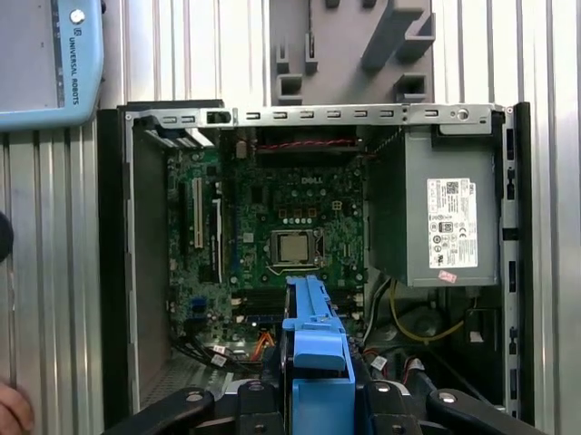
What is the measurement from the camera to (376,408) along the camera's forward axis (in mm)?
99

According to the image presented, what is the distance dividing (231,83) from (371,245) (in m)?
0.27

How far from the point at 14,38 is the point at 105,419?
0.45 m

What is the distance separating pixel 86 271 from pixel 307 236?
0.29 m

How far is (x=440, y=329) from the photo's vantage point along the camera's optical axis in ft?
1.50

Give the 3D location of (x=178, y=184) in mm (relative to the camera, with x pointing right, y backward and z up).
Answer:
(-140, -446, 46)

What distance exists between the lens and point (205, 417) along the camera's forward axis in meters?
0.10

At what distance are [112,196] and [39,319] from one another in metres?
0.29

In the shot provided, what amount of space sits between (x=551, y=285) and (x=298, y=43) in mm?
456

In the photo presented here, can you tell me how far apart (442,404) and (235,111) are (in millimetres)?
254

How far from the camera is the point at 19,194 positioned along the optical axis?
0.46 metres

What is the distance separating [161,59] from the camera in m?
0.46

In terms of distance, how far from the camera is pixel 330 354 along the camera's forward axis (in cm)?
12.2

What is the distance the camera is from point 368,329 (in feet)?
1.46

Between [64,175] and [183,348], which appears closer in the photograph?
[183,348]

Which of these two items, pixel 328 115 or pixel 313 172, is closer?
pixel 328 115

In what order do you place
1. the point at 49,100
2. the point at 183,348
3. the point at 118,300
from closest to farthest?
the point at 118,300, the point at 183,348, the point at 49,100

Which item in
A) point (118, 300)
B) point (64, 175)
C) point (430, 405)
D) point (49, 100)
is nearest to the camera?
point (430, 405)

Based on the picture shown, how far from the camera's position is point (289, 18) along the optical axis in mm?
455

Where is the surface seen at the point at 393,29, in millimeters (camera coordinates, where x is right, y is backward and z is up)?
(103, -356, 193)

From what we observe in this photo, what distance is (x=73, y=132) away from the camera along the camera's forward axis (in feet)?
1.51

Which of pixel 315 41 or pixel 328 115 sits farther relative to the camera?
pixel 315 41

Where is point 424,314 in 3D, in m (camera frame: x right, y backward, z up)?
(0.172, -0.459, -0.119)
